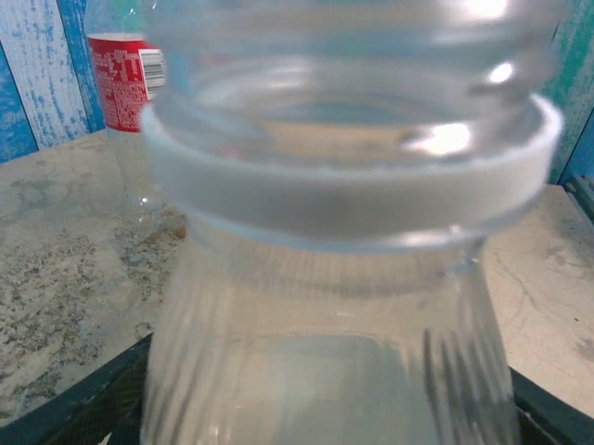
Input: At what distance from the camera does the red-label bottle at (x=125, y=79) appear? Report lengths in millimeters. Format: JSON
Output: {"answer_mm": 254}
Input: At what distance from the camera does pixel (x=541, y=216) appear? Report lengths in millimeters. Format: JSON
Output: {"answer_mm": 425}
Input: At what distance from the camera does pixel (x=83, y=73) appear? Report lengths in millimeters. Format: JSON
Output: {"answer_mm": 565}
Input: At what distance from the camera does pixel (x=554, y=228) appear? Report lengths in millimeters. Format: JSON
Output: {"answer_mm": 401}
